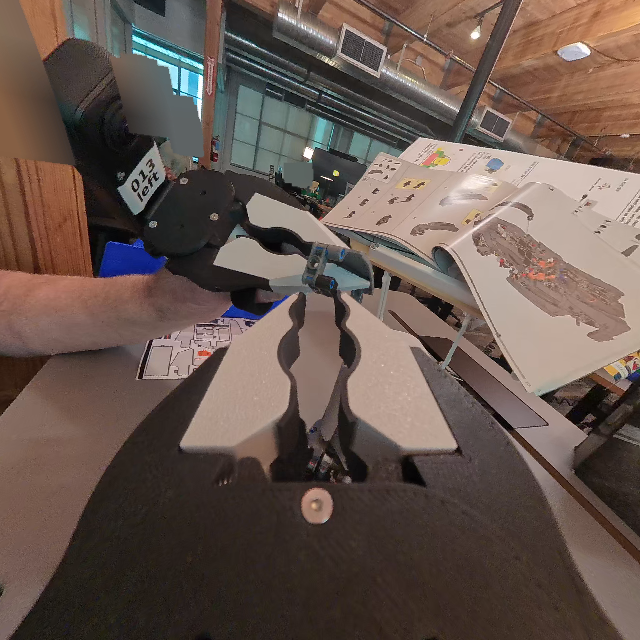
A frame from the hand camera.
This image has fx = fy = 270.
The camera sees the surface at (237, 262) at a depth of 0.176 m.
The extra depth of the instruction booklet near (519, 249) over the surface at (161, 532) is 0.287 m.
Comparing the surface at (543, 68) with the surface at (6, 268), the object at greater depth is the surface at (543, 68).
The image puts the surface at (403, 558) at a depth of 0.043 m.
